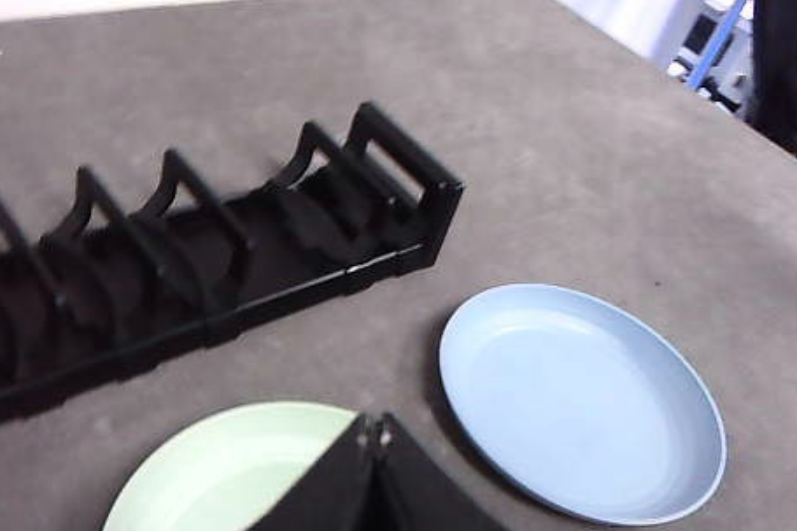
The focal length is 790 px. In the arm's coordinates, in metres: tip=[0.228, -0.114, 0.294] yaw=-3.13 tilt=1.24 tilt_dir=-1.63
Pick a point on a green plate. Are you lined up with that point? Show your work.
Green plate: pixel (230, 498)
Spot straight below the gripper: below the picture
Error right in the picture ≈ -0.020 m
Error up in the picture ≈ 0.171 m
Picture right, in the arm's axes = (cos(yaw), sin(yaw)) = (cos(-3.13), sin(-3.13)) = (-1.000, -0.012)
Picture up, in the arm's axes = (-sin(yaw), cos(yaw)) = (0.012, -1.000)
Move = error right × picture right + error up × picture up = -0.020 × (-1.000, -0.012) + 0.171 × (0.012, -1.000) = (0.022, -0.171) m
Goal = tip + move = (0.228, -0.114) + (0.022, -0.171) = (0.250, -0.285) m
Distance to move = √(0.022² + (-0.171)²) = 0.172 m
Lined up (within 0.02 m)? 0.172 ≥ 0.02, so no
